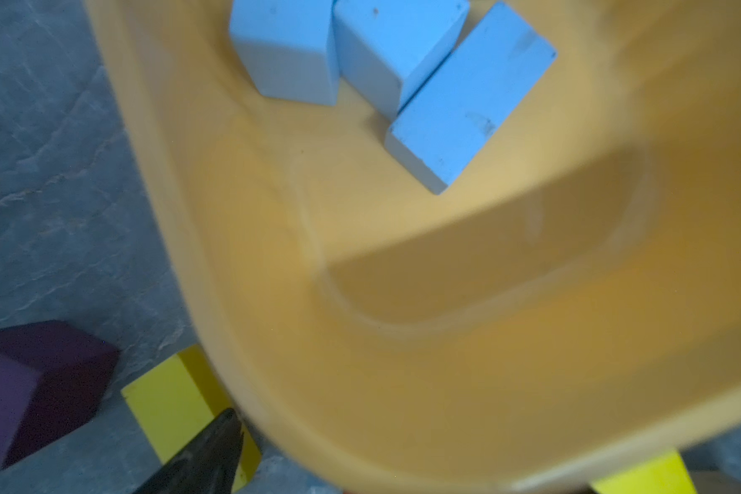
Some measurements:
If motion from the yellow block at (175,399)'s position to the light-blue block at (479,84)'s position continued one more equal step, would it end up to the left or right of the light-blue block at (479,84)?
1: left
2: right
2
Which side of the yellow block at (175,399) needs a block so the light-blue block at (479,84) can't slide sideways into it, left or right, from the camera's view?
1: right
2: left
1
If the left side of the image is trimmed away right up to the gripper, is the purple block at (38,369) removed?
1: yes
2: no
1
